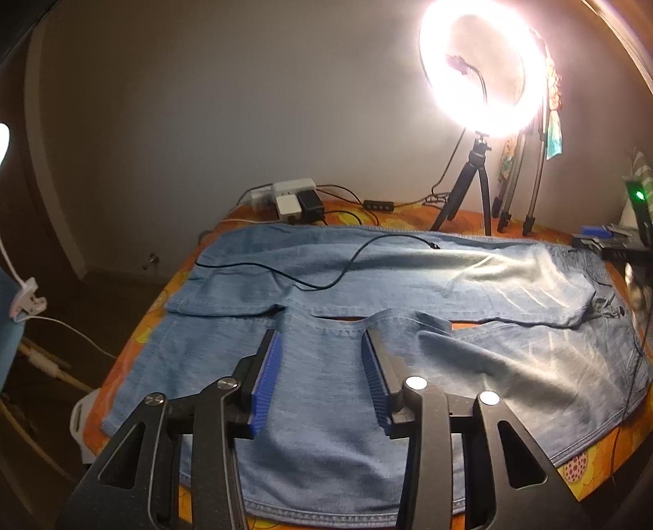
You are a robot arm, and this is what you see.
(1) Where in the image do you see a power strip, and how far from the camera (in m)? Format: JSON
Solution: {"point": [294, 184], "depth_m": 0.486}
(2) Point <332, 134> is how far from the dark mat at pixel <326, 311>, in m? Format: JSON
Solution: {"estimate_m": null}
